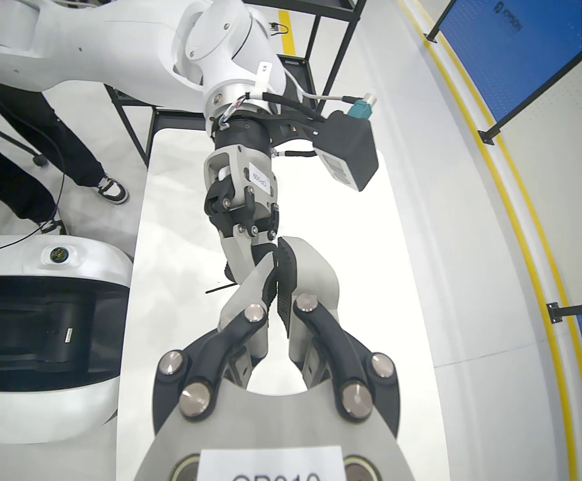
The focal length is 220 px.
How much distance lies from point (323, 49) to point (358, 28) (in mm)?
518

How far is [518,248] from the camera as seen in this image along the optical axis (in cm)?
128.4

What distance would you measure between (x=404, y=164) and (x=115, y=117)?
1582 mm

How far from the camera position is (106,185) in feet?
2.750

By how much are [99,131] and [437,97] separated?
2.189 metres

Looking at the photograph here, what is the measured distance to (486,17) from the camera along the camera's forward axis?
1.352 metres

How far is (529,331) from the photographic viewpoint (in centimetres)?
113.4

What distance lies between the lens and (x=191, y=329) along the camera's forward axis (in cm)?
37.6

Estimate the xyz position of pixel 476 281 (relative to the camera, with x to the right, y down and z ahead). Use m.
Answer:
(1.006, 0.247, 1.141)

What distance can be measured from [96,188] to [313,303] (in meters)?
1.131

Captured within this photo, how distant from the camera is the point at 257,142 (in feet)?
0.644

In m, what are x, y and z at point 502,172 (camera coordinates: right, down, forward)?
(1.467, -0.434, 1.428)

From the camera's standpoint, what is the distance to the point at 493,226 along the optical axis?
1288 millimetres

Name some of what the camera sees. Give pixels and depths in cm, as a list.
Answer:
- short stub (219, 287): 41.0 cm

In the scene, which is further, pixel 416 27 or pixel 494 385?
pixel 416 27

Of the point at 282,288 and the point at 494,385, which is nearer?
the point at 282,288

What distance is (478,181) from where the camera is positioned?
54.41 inches

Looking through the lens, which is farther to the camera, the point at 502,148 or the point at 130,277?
the point at 502,148
